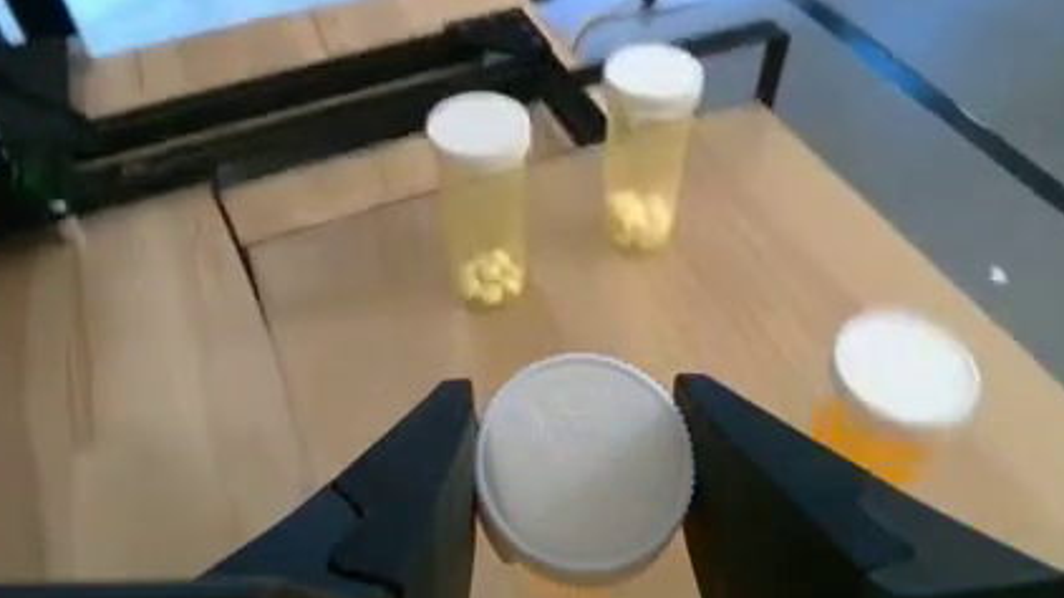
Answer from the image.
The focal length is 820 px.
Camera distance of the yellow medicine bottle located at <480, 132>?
0.207m
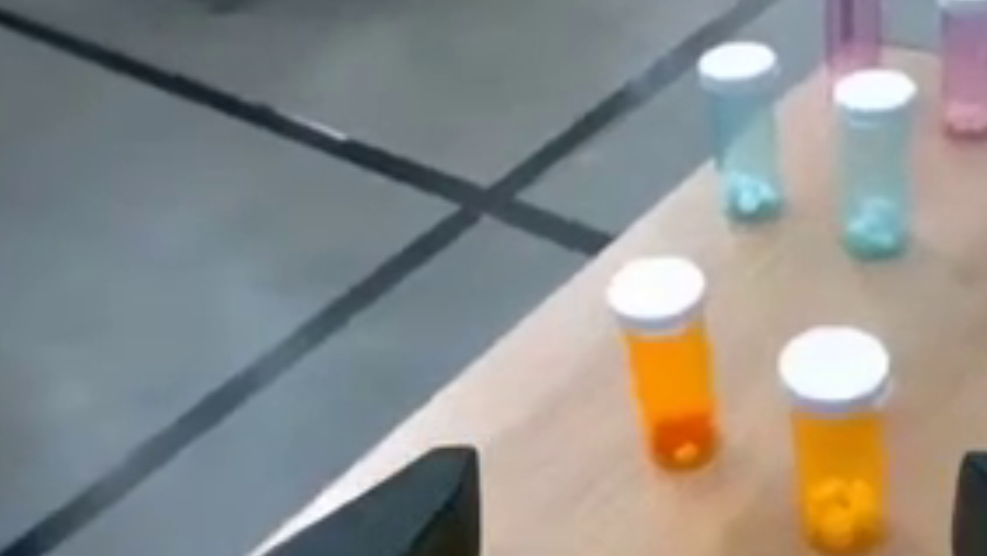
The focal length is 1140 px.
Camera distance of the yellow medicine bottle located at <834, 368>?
0.272m
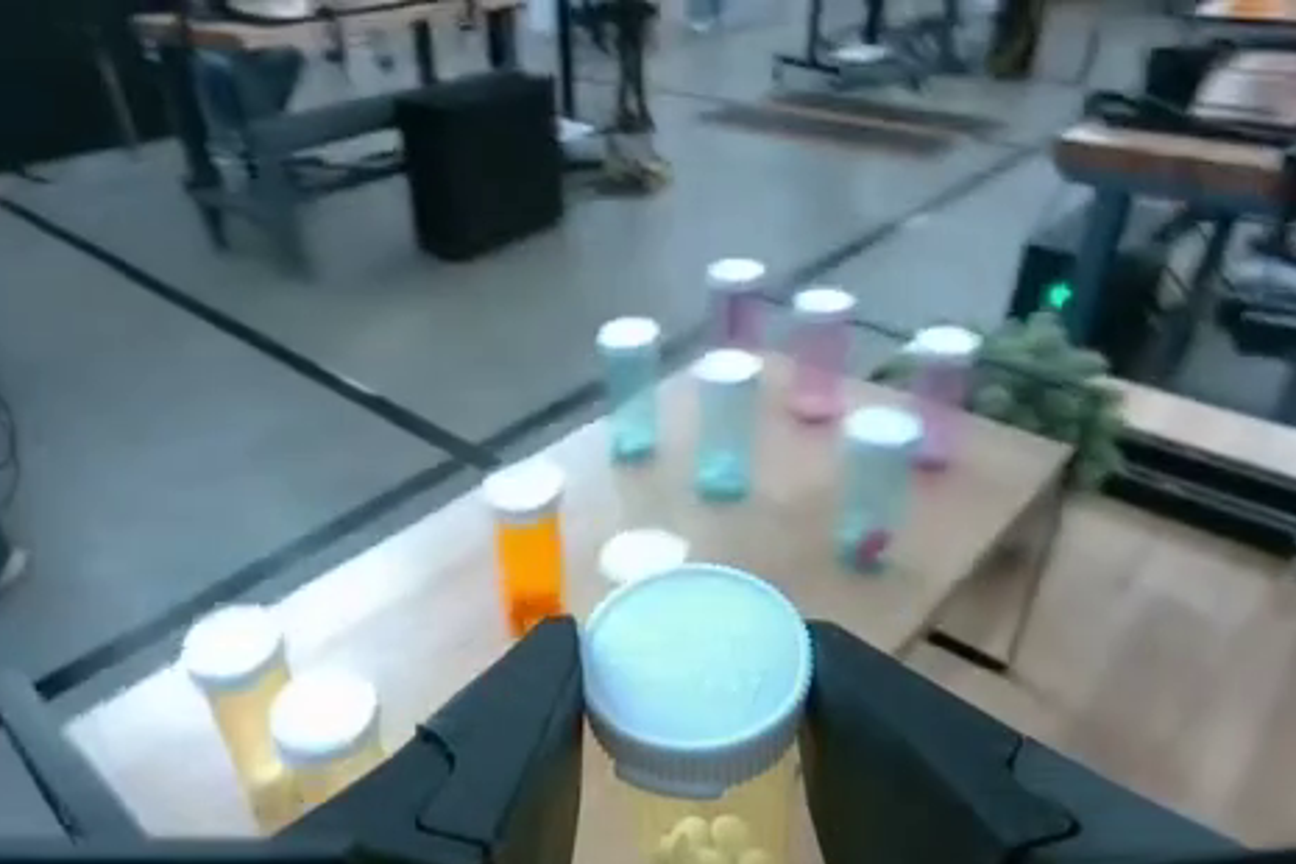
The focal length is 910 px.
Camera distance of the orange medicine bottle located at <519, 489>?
0.304m
